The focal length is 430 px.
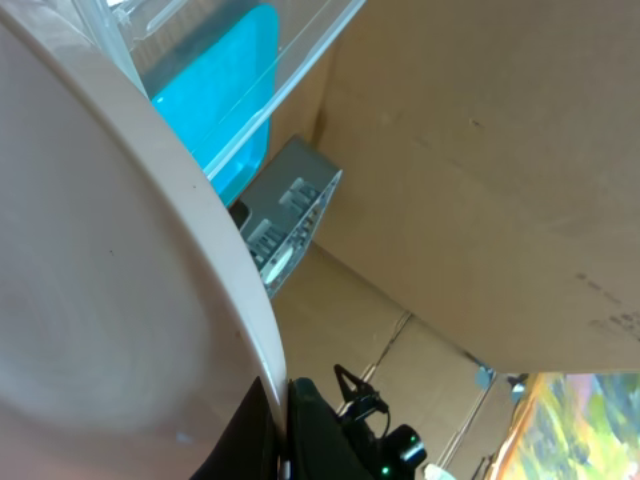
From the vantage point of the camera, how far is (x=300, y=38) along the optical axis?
26.2 cm

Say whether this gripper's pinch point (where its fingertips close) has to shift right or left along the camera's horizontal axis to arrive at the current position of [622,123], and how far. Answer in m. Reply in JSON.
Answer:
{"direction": "right", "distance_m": 0.343}

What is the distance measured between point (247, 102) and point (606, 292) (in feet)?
2.395

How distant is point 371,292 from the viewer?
54.50 inches

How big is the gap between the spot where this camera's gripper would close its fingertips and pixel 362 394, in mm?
759

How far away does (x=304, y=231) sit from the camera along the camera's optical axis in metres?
1.023

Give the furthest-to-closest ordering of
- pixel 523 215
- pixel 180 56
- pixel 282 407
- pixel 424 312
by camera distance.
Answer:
1. pixel 424 312
2. pixel 523 215
3. pixel 180 56
4. pixel 282 407

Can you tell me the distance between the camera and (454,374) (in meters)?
1.378

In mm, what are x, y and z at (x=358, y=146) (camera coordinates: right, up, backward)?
(69, 177, -824)

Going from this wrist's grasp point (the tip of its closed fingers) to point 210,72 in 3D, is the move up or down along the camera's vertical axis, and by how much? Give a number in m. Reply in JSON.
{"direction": "up", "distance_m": 0.177}

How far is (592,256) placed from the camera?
697 millimetres

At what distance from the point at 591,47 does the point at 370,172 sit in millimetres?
450

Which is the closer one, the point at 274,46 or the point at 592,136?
the point at 274,46

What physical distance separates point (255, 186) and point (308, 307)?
0.694m

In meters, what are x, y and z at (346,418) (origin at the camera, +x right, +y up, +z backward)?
(0.046, -0.326, -0.796)

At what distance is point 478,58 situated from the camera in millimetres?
544

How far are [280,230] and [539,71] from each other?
0.404 m

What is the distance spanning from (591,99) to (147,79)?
47.3cm

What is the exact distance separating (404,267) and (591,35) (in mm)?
721

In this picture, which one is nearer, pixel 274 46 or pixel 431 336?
pixel 274 46

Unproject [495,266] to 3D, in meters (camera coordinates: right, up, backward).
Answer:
(0.340, -0.051, -0.875)

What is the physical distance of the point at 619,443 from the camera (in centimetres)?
143.7

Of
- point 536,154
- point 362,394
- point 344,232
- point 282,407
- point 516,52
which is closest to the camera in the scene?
point 282,407

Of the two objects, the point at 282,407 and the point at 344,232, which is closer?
the point at 282,407

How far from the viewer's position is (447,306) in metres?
1.159

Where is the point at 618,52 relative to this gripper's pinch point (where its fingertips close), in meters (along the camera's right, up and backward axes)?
(0.305, 0.221, -0.361)

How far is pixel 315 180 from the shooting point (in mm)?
738
